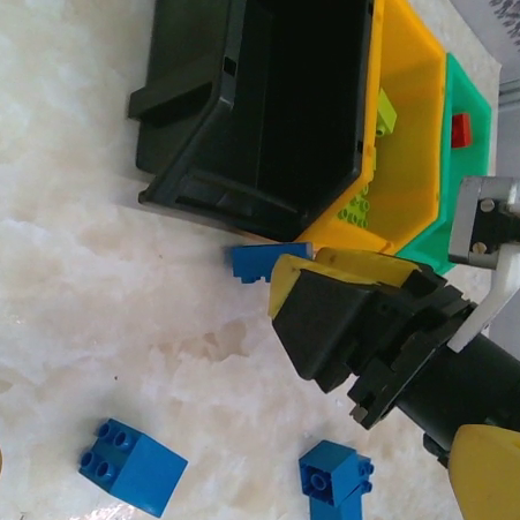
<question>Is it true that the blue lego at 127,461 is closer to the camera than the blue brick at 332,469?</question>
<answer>yes</answer>
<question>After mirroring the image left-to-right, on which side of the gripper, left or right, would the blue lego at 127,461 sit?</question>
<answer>right</answer>
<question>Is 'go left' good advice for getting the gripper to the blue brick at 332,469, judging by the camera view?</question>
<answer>no</answer>
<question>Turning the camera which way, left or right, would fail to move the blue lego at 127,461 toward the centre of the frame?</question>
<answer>right</answer>
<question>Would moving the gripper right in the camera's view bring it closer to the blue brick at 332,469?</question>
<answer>yes</answer>
